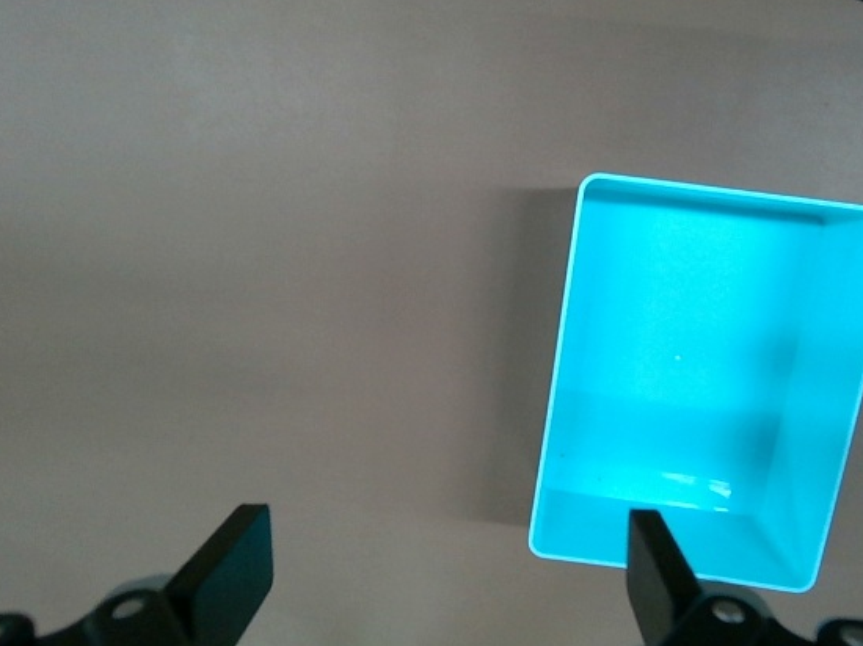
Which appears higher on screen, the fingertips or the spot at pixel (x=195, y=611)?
the fingertips
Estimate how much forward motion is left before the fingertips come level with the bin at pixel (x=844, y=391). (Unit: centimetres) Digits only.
28.6
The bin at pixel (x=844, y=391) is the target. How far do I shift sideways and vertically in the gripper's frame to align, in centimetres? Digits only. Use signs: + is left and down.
[-27.8, 4.4]
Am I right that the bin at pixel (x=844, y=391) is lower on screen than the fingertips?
no
